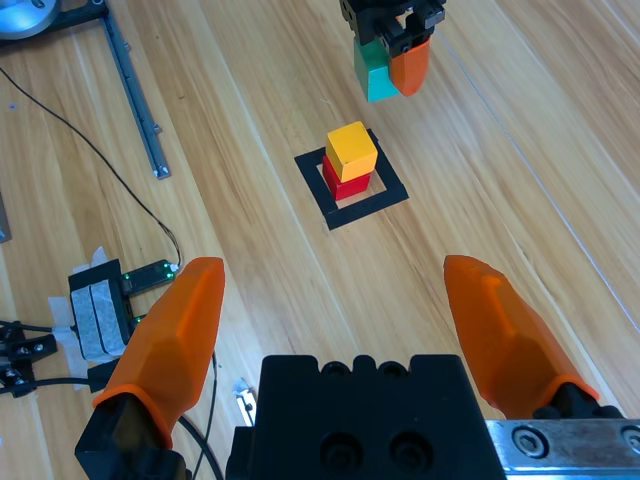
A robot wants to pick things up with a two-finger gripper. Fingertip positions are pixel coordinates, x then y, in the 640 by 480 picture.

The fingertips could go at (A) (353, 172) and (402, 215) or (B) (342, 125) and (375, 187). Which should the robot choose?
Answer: B

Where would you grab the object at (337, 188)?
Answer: [[319, 177], [376, 141]]

